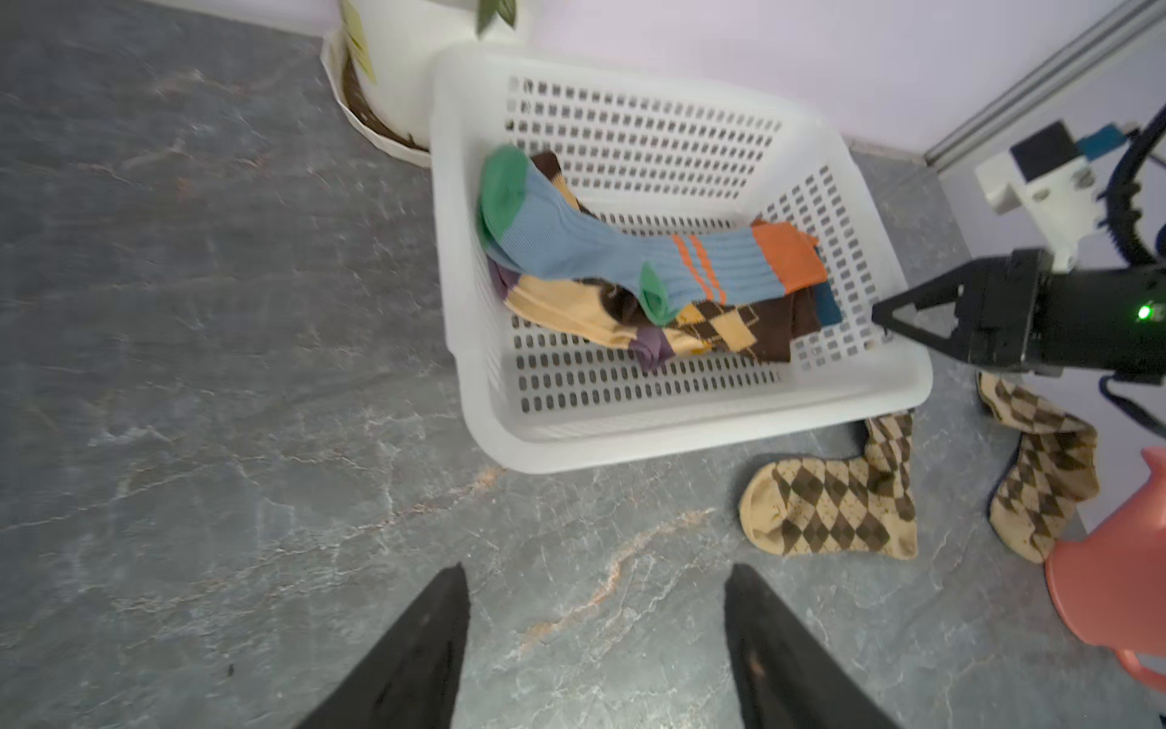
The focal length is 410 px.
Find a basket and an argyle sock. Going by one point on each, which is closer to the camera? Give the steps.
Basket: pixel (678, 155), depth ≈ 35.9 cm
Argyle sock: pixel (1050, 479), depth ≈ 46.9 cm
Compare the depths: 35.9 < 46.9
Closer: basket
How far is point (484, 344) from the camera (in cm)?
22.1
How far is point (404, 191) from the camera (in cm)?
33.7
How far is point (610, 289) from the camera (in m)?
0.334
